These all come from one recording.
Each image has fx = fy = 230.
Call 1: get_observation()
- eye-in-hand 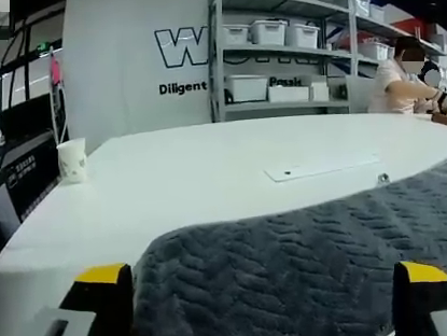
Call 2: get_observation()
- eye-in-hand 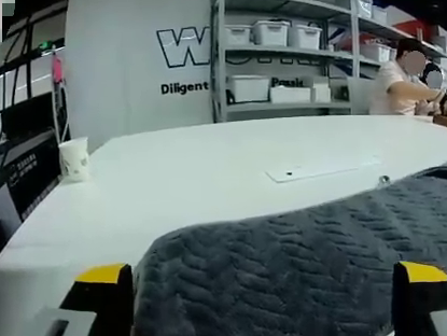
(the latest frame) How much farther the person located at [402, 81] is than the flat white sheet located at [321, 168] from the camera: 628 millimetres.
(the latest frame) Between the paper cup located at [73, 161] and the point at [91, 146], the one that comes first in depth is the paper cup located at [73, 161].
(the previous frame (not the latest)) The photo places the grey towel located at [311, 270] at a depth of 164 millimetres.
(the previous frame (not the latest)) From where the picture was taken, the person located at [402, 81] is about 1011 millimetres away.
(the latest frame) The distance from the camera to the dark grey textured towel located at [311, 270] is 166 millimetres.
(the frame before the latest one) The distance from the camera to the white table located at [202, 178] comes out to 393 millimetres.
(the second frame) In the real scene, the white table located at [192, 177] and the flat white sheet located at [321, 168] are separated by 236 millimetres, point to point.
